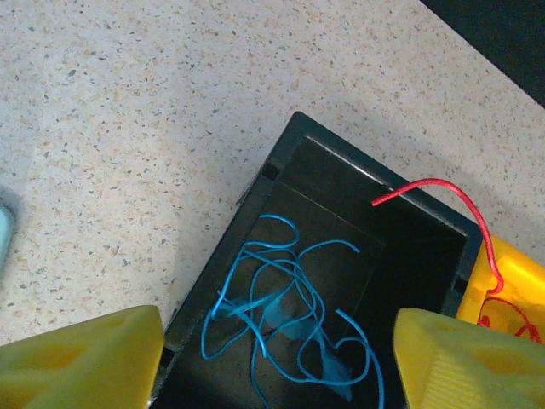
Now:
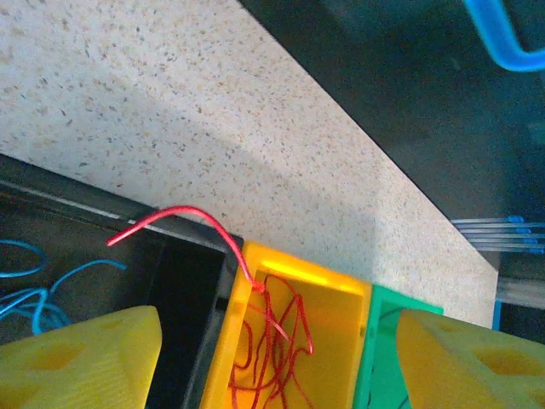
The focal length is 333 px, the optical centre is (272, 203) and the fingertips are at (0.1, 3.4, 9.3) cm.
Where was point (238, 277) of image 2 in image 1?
[478, 264]
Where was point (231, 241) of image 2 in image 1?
[481, 219]
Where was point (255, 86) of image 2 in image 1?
[479, 114]
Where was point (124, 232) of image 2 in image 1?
[385, 196]
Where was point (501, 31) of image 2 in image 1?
out of view
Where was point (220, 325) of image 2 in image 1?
[458, 304]
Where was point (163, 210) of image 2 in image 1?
[416, 181]
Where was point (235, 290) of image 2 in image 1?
[474, 277]
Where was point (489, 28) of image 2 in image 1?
out of view
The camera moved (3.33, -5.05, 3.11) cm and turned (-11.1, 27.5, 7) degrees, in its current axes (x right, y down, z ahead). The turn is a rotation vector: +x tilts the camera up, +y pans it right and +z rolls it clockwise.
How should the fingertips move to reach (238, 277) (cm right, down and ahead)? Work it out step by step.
In image 1: (478, 264)
Lens distortion: small
Without the rotation = (478, 264) rotated by (11.1, -27.5, -7) degrees = (297, 181)
Shift in y = 181 − 277 = -96 px
Pixels from centre = 181 − 203 = -22 px
Depth = (focal length × move down − pixels from centre × move ahead) ÷ shift = (333 × (-5.05) − (-22) × 3.11) ÷ (-96) = (-1681.65 − (-68.42)) ÷ (-96) = -1613.23 ÷ (-96) = 16.8 cm
Right of the camera = (x − centre x) × depth ÷ focal length = (238 − 272) × 16.8 ÷ 333 = -1.7 cm
Down from the camera = (y − centre y) × depth ÷ focal length = (277 − 203) × 16.8 ÷ 333 = 3.7 cm
Offset = (right, down, depth) − fingertips = (-1.7, 3.7, 16.8) − (0.1, 3.4, 9.3) = (-1.8, 0.3, 7.5) cm
If I closed now, would that point be between the fingertips? no
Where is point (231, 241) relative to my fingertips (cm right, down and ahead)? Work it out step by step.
In image 1: (481, 219)
Lens distortion: small
Without the rotation = (481, 219) rotated by (11.1, -27.5, -7) degrees = (297, 142)
Shift in y = 142 − 241 = -99 px
Pixels from centre = 142 − 203 = -61 px
Depth = (focal length × move down − pixels from centre × move ahead) ÷ shift = (333 × (-5.05) − (-61) × 3.11) ÷ (-99) = (-1681.65 − (-189.71)) ÷ (-99) = -1491.94 ÷ (-99) = 15.1 cm
Right of the camera = (x − centre x) × depth ÷ focal length = (231 − 272) × 15.1 ÷ 333 = -1.9 cm
Down from the camera = (y − centre y) × depth ÷ focal length = (241 − 203) × 15.1 ÷ 333 = 1.7 cm
Offset = (right, down, depth) − fingertips = (-1.9, 1.7, 15.1) − (0.1, 3.4, 9.3) = (-2.0, -1.7, 5.8) cm
If I closed now, would that point be between the fingertips? no
